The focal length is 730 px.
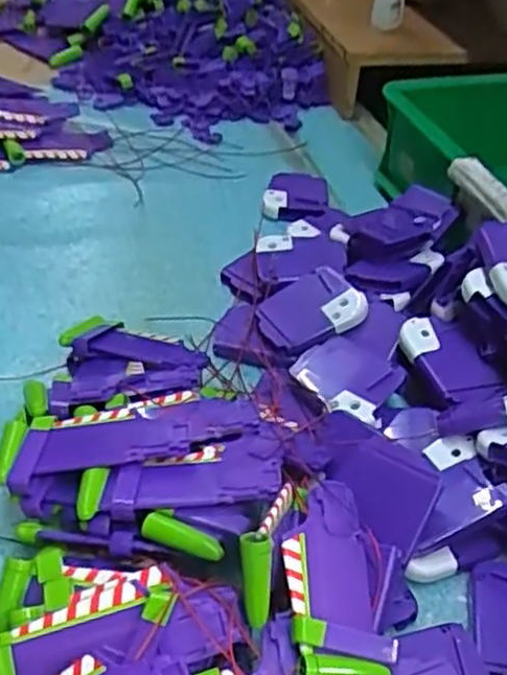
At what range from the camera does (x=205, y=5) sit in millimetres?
753

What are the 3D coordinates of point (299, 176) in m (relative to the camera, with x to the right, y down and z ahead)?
(0.038, -0.128, 0.609)

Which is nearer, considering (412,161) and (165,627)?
(165,627)

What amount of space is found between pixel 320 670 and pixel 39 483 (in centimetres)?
15.3

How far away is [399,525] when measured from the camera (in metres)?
0.324

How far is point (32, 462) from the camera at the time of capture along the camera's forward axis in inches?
13.27

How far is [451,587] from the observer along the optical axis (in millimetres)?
342

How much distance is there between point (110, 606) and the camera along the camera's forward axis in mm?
277

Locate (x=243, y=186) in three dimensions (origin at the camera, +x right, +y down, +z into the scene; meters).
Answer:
(-0.007, -0.115, 0.588)

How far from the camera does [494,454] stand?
0.342 m

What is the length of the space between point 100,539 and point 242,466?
7.2cm

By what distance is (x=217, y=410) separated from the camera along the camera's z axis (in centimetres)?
37.6

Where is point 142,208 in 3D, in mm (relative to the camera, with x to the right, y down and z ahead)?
(-82, -94, 571)

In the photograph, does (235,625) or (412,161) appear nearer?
(235,625)

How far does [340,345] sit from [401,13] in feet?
1.425

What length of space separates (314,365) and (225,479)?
0.116m

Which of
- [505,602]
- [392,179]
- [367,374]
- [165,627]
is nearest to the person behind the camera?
[165,627]

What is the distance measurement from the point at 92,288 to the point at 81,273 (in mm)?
17

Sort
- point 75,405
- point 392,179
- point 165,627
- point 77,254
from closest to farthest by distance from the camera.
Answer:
point 165,627
point 75,405
point 77,254
point 392,179

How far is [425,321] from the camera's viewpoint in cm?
42.7

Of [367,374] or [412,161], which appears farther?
[412,161]

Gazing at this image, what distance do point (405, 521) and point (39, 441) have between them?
0.176 meters

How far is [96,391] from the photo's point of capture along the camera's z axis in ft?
1.272
